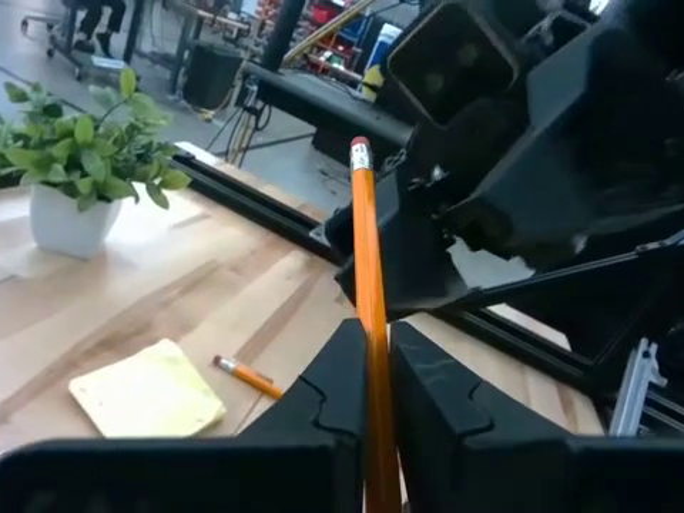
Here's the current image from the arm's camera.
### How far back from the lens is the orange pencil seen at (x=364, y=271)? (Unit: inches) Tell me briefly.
Along the camera's viewing axis, the orange pencil seen at (x=364, y=271) is 4.9 in out.

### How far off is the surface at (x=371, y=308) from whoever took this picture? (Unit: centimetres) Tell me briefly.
The camera is separated from the surface at (x=371, y=308) by 11.2 cm.

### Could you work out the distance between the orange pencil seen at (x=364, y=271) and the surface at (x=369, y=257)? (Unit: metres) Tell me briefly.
Going straight from the orange pencil seen at (x=364, y=271) to the surface at (x=369, y=257) covers 0.005 m.

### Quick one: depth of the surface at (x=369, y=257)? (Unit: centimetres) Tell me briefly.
In camera coordinates, the surface at (x=369, y=257) has a depth of 12.7 cm.

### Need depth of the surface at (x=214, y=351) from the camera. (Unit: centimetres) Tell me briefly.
The camera is separated from the surface at (x=214, y=351) by 40.1 cm.

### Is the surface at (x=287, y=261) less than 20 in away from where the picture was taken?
No.

